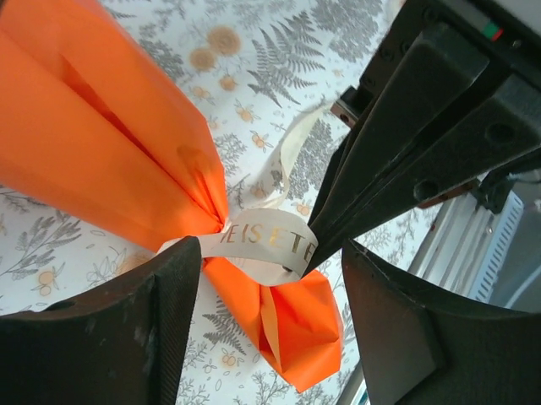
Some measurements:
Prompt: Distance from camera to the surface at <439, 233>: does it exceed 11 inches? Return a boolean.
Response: True

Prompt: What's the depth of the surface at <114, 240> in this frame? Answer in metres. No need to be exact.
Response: 0.32

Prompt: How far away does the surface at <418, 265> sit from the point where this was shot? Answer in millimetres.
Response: 444

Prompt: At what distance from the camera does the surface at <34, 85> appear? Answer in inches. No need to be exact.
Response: 9

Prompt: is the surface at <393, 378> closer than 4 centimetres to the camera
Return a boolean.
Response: False

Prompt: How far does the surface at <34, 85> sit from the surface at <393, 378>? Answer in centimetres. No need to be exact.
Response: 26

